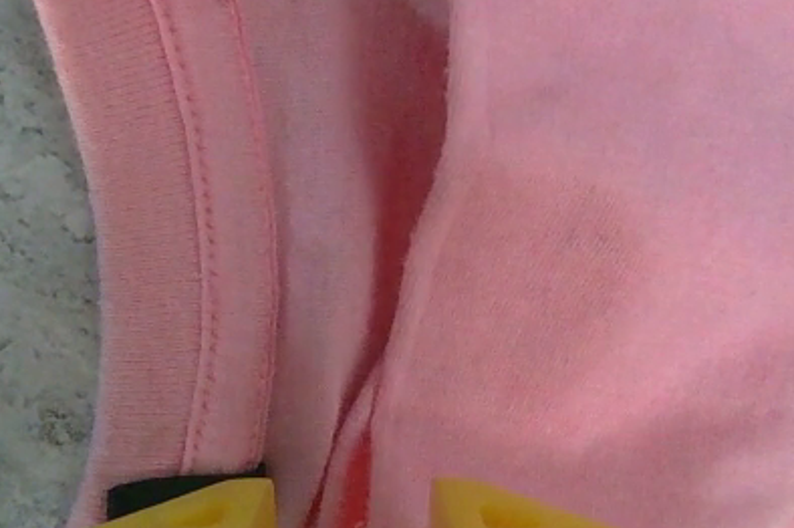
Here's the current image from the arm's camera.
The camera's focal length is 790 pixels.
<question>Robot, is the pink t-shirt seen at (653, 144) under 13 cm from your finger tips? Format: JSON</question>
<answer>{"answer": true}</answer>
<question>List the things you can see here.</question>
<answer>There is a pink T-shirt, a mottled grey surface, two yellow gripper tips and a small dark piece beside the left tip.</answer>
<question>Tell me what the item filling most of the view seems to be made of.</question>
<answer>It seems to be made of soft knitted fabric, probably cotton.</answer>
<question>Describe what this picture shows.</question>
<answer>A close-up of a pink T-shirt with a ribbed, stitched neckband lies on a mottled grey surface, with two yellow gripper tips at the bottom edge.</answer>
